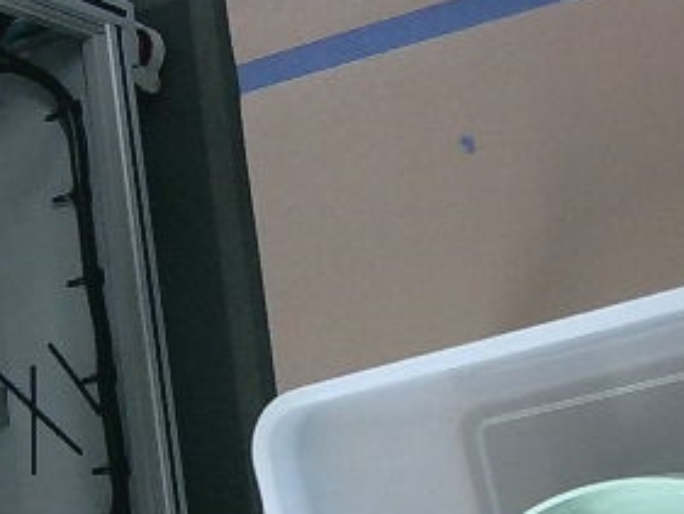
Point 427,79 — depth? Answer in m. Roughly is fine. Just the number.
0.36
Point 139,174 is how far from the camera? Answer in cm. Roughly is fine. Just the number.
133
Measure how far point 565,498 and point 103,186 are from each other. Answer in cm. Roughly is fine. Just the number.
109
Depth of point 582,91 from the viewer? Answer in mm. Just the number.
335
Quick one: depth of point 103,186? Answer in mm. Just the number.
1321
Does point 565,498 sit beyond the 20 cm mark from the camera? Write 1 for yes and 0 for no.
1
